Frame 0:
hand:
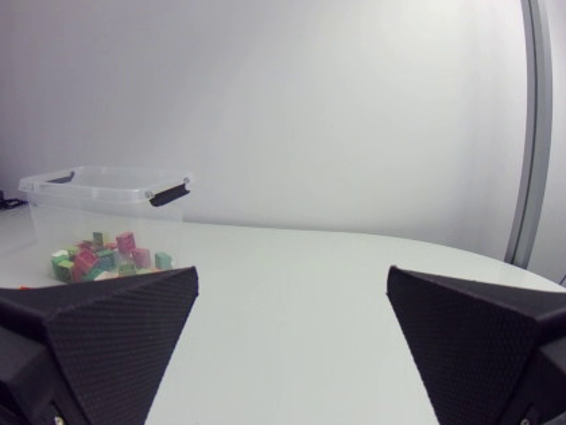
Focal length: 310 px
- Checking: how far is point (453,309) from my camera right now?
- About 6 cm.
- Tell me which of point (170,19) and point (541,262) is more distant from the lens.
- My answer is point (541,262).
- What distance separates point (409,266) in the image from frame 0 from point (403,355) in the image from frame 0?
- It's about 29 cm.
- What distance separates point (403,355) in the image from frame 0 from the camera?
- The depth is 33 cm.
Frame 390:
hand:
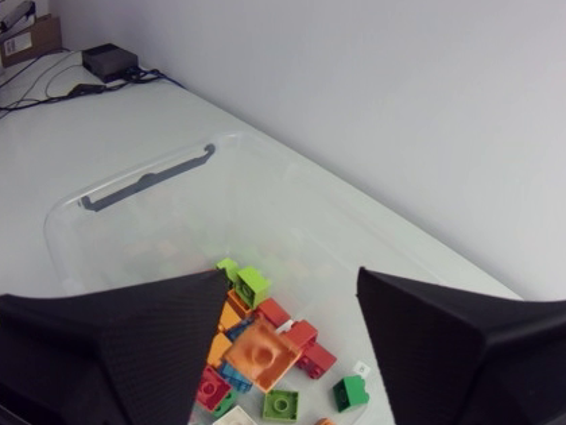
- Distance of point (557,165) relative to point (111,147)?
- It's about 73 cm.
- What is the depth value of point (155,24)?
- The camera is 69 cm from point (155,24).
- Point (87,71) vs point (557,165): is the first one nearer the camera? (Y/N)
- N
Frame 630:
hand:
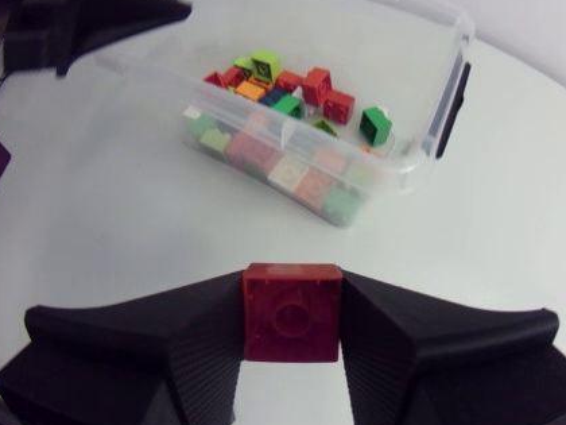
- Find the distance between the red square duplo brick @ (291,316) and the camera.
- Roughly 9 cm.
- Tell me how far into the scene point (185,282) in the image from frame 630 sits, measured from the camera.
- Estimated at 30 cm.
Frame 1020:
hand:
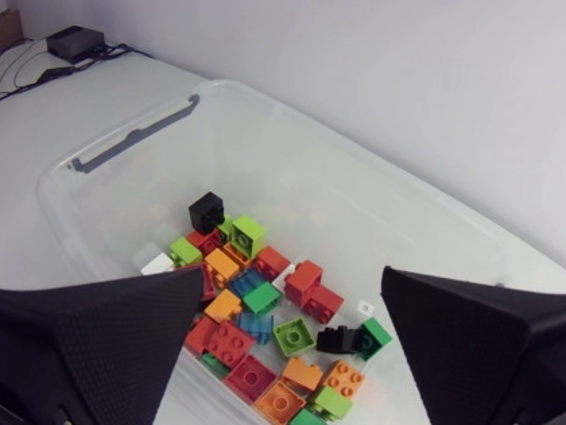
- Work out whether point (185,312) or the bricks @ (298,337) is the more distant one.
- It's the bricks @ (298,337).
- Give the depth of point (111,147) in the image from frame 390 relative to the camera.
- Somewhere near 51 cm.
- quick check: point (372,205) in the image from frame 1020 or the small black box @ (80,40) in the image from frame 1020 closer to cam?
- Pretty sure it's point (372,205) in the image from frame 1020.
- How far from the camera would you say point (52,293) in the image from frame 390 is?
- I'd say 29 cm.
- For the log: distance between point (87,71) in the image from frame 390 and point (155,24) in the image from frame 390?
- ~30 cm
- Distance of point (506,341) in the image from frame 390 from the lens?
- Close to 4 cm.
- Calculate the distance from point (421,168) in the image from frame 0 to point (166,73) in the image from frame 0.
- approx 74 cm
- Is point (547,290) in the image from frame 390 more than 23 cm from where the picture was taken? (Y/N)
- Y
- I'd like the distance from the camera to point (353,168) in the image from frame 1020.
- It's about 22 cm away.
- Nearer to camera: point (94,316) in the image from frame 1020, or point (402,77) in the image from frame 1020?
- Pretty sure it's point (94,316) in the image from frame 1020.
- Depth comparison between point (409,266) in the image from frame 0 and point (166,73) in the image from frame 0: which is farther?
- Point (166,73) in the image from frame 0 is the farther one.
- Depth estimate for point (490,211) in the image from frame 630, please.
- Close to 29 cm.
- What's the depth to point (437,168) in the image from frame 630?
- Roughly 32 cm from the viewpoint.
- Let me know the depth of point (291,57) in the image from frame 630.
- Its depth is about 40 cm.
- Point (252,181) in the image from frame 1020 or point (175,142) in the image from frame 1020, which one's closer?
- That's point (175,142) in the image from frame 1020.
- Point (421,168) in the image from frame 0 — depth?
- It's about 76 cm away.
